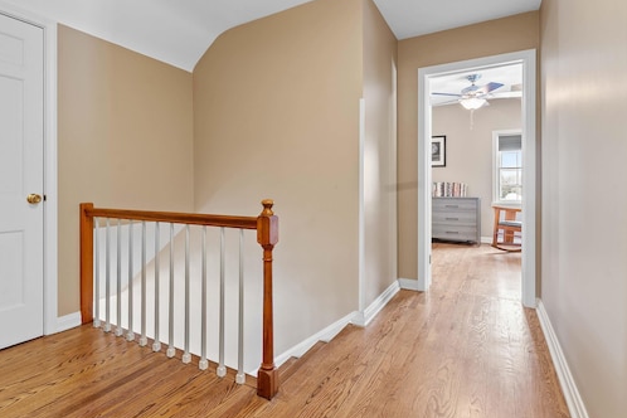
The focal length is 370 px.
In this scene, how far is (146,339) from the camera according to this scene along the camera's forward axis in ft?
7.51

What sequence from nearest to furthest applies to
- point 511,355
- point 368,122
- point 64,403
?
point 64,403 < point 511,355 < point 368,122

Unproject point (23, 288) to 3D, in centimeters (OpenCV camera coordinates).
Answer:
(-185, 51, 222)

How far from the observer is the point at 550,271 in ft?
8.24

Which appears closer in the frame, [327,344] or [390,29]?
[327,344]

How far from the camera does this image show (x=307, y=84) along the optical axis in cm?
284

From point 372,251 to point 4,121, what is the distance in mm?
2594

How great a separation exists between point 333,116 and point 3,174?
218 cm

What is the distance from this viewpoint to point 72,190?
2.46m

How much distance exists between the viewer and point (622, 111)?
1168 mm

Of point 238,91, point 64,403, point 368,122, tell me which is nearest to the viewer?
point 64,403

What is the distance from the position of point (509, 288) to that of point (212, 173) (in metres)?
3.02

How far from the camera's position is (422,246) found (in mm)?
3517

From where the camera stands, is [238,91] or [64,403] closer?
[64,403]

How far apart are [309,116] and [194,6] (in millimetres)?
1283

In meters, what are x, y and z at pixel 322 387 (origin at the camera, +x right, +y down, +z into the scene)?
(0.04, 0.88, 1.86)

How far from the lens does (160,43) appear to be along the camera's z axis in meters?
3.00

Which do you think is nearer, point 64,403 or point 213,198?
point 64,403

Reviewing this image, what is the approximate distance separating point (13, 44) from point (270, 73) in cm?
175

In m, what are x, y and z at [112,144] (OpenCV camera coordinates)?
(-1.56, -0.50, 2.72)

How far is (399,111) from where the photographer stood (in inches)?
141

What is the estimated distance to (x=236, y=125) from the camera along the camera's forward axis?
10.6 feet

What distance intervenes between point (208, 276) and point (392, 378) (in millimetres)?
2092
